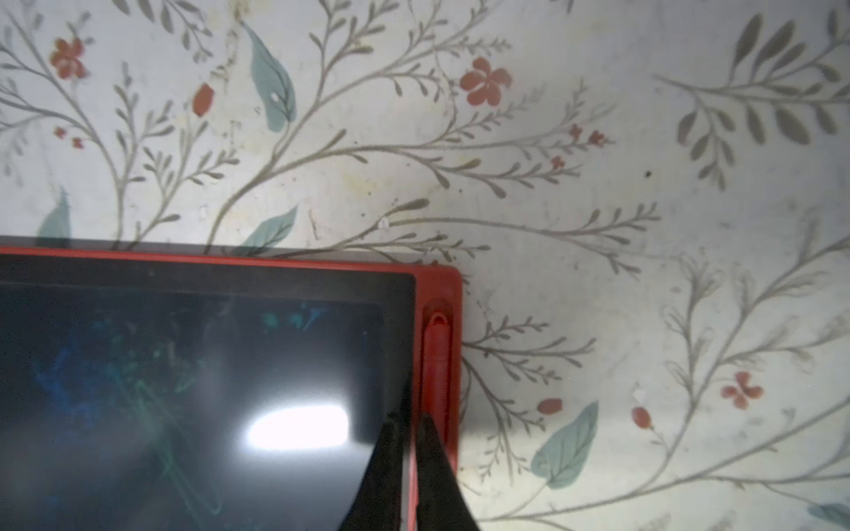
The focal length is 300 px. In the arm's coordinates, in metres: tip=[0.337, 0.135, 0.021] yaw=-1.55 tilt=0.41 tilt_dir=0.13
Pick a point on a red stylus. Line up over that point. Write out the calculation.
Red stylus: pixel (435, 354)
Going straight down, the gripper lands at: (415, 412)
Offset right in the image ≈ 0.007 m
Offset up in the image ≈ 0.021 m
Image right, in the arm's axes = (cos(yaw), sin(yaw)) = (cos(-1.55), sin(-1.55)) = (0.021, -1.000)
Image up, in the arm's axes = (-sin(yaw), cos(yaw)) = (1.000, 0.021)
Move = offset right · image right + offset up · image up = 0.007 · (0.021, -1.000) + 0.021 · (1.000, 0.021) = (0.021, -0.007) m
New position = tip + move = (0.337, 0.135) + (0.021, -0.007) = (0.358, 0.128) m
Distance to move = √(0.021² + (-0.007)²) = 0.022 m
Already lined up (within 0.02 m)? 0.022 ≥ 0.02, so no
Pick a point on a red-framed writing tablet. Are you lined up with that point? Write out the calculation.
Red-framed writing tablet: pixel (230, 263)
Going straight down, the gripper lands at: (415, 412)
Offset right in the image ≈ -0.062 m
Offset up in the image ≈ 0.049 m
Image right, in the arm's axes = (cos(yaw), sin(yaw)) = (cos(-1.55), sin(-1.55)) = (0.021, -1.000)
Image up, in the arm's axes = (-sin(yaw), cos(yaw)) = (1.000, 0.021)
Move = offset right · image right + offset up · image up = -0.062 · (0.021, -1.000) + 0.049 · (1.000, 0.021) = (0.048, 0.063) m
New position = tip + move = (0.337, 0.135) + (0.048, 0.063) = (0.385, 0.198) m
Distance to move = √(0.048² + 0.063²) = 0.079 m
Lined up (within 0.02 m)? 0.079 ≥ 0.02, so no
